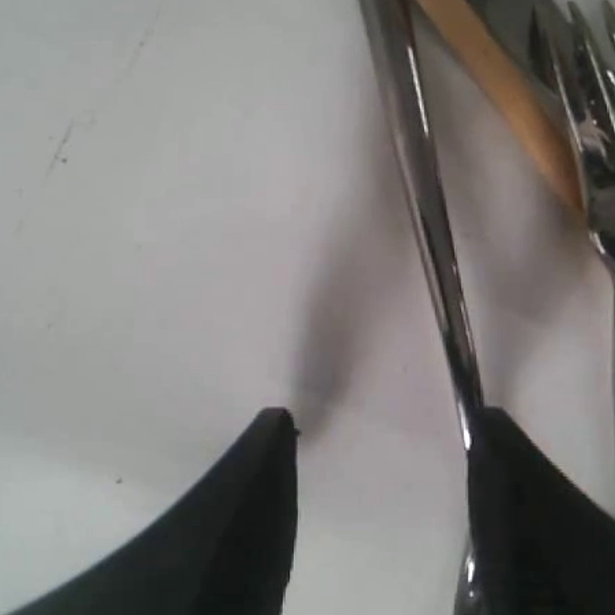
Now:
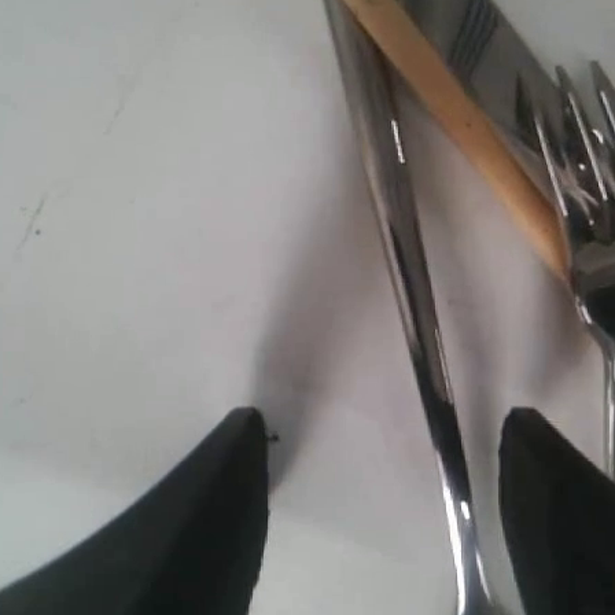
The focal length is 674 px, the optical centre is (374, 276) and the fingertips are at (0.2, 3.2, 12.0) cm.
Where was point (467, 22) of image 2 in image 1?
out of view
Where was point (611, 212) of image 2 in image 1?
out of view
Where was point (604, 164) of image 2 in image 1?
out of view
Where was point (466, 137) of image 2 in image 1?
[484, 70]
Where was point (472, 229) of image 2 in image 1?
[487, 163]
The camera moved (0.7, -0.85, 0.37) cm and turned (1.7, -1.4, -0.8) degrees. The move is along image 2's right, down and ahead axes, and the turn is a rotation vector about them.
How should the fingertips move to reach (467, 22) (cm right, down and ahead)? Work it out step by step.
Match in image 1: out of view, so can't triangulate
Depth ~ 11.9 cm
Right of the camera = (x - centre x) * depth / focal length = (467 - 374) * 11.9 / 674 = 1.6 cm
Down from the camera = (y - centre y) * depth / focal length = (22 - 276) * 11.9 / 674 = -4.5 cm
From the fingertips = (right, down, depth) - fingertips = (1.6, -4.5, 11.9) - (0.2, 3.2, 12.0) = (1.4, -7.7, -0.1) cm
Between the fingers? no
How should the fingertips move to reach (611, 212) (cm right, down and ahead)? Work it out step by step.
Match in image 1: out of view, so can't triangulate
Depth ~ 12.0 cm
Right of the camera = (x - centre x) * depth / focal length = (611 - 374) * 12.0 / 674 = 4.2 cm
Down from the camera = (y - centre y) * depth / focal length = (212 - 276) * 12.0 / 674 = -1.1 cm
From the fingertips = (right, down, depth) - fingertips = (4.2, -1.1, 12.0) - (0.2, 3.2, 12.0) = (4.0, -4.3, 0.0) cm
Between the fingers? no
